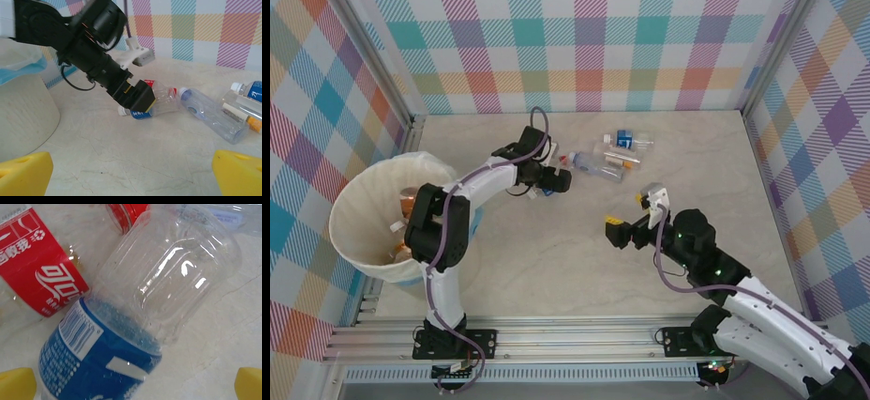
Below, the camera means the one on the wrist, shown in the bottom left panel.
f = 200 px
tool tip to the blue-labelled plastic bottle @ (101,353), distance please
2.0 centimeters
